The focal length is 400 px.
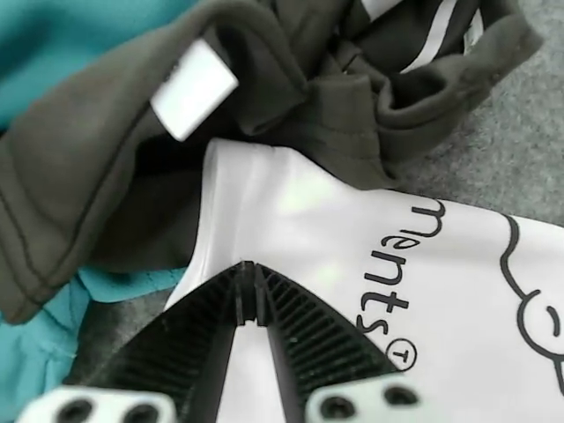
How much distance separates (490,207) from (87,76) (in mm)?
142

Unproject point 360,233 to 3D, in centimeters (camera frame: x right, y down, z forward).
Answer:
(3.1, 0.9, 13.9)

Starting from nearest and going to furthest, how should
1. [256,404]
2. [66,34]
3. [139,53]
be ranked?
[139,53], [66,34], [256,404]

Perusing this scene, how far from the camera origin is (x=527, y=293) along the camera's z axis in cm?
14.5

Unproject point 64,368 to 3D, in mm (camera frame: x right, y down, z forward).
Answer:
(-63, 49, 123)

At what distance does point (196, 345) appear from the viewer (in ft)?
0.300

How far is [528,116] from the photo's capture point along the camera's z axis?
0.155m

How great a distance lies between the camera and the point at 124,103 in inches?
2.91

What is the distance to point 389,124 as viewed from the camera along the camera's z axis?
0.313 feet

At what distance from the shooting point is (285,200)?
0.130m

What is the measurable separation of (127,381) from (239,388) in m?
0.067

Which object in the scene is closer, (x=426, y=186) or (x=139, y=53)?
(x=139, y=53)

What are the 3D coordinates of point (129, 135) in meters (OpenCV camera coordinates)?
(-0.027, -0.014, 0.076)

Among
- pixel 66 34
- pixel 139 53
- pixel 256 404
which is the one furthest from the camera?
pixel 256 404

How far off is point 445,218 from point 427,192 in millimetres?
15

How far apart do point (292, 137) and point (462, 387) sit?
0.349 ft

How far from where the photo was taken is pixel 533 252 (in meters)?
0.143

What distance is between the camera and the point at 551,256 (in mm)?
143

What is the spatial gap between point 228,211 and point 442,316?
8.6cm

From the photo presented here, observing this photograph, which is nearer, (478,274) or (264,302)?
(264,302)

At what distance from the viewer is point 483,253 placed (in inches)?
5.65

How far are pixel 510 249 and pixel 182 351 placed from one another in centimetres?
11.9
